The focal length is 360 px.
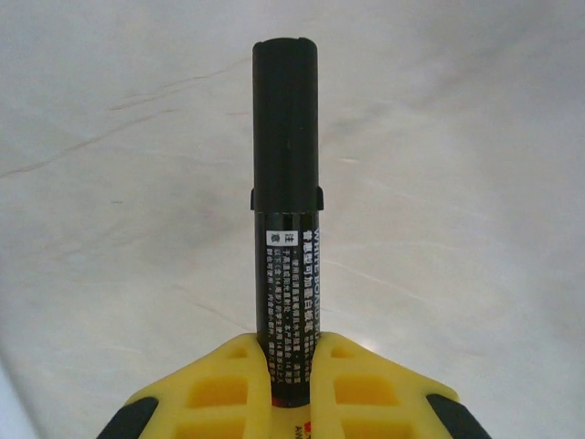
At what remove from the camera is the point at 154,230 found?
0.131 meters

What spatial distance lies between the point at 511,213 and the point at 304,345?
0.468 feet

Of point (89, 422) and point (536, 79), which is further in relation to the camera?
point (536, 79)

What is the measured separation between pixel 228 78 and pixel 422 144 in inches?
3.42

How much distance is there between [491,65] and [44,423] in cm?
23.3

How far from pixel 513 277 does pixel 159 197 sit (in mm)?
168

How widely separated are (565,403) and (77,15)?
0.286 m

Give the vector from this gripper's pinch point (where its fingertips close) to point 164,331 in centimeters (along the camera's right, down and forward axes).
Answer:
(-4.7, 0.7, 4.2)

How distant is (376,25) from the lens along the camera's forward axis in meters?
0.147

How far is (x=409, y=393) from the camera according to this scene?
0.062 m

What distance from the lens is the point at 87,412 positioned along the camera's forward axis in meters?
0.130

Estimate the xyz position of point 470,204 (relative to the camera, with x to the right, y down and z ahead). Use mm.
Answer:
(85, -8, 165)

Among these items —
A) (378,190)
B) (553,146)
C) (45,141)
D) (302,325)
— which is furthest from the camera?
(553,146)

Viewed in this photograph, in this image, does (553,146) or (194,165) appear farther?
(553,146)

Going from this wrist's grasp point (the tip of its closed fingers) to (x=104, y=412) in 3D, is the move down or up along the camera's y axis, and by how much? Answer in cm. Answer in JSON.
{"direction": "down", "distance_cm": 3.6}

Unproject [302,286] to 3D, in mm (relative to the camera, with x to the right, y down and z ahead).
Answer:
(3, 14, 79)

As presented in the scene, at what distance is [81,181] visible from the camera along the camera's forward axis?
0.406ft

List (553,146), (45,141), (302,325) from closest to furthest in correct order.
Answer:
(302,325) → (45,141) → (553,146)

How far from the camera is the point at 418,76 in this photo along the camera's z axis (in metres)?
0.153

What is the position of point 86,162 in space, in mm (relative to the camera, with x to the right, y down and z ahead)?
(-70, -20, 124)

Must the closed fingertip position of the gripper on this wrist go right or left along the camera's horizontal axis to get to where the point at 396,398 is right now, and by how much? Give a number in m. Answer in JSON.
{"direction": "right", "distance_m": 0.018}

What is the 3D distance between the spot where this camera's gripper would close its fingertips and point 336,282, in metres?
0.063

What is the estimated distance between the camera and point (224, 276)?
139 mm

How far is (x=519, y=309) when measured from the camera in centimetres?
17.8

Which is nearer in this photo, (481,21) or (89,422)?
(89,422)

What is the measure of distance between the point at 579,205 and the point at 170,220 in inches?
7.86

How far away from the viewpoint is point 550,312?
18.3 cm
